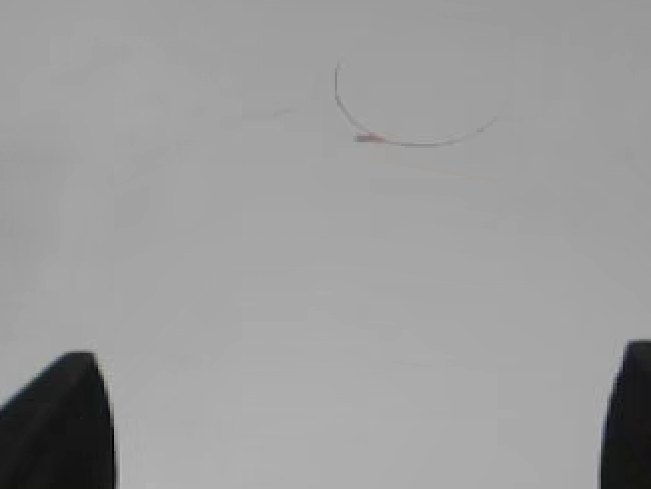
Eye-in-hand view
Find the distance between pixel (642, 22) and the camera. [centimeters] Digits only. 46.1
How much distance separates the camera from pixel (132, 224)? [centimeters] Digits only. 41.1
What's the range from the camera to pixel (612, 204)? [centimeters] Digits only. 39.8
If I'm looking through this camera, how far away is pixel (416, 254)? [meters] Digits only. 0.391
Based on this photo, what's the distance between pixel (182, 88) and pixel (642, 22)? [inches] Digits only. 8.7
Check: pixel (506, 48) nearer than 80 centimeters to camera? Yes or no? yes
